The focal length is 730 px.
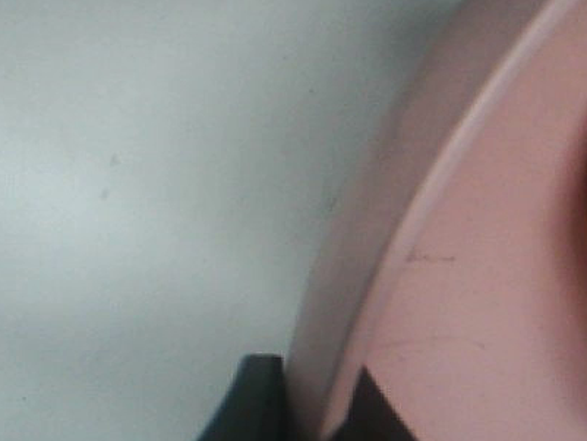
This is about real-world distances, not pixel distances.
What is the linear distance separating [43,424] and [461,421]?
0.145 meters

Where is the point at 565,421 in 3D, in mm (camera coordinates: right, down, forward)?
(51, 38, 138)

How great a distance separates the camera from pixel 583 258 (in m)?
0.130

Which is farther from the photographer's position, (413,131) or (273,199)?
(273,199)

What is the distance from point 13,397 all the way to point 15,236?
0.049 meters

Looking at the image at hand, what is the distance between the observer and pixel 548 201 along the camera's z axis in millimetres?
121

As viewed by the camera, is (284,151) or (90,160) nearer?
(90,160)

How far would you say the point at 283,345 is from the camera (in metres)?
0.255

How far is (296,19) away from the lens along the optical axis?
0.231m

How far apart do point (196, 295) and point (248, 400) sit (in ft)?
0.461

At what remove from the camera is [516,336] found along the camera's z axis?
12.7cm

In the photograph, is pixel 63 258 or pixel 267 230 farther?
pixel 267 230

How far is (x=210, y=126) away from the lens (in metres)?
0.225

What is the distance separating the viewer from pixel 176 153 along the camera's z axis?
222 mm

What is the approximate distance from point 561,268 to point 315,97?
0.128 m

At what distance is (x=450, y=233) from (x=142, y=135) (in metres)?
0.128

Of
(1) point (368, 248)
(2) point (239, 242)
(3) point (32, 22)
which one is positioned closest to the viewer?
(1) point (368, 248)

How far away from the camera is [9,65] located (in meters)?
0.196

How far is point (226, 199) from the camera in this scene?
0.764 feet

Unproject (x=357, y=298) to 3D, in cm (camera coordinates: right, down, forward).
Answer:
(0.8, 0.9, 8.5)

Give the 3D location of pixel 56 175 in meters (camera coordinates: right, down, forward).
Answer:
(-0.067, -0.013, 0.208)

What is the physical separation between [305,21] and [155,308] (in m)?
0.102

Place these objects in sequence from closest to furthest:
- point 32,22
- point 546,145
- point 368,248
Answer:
1. point 368,248
2. point 546,145
3. point 32,22
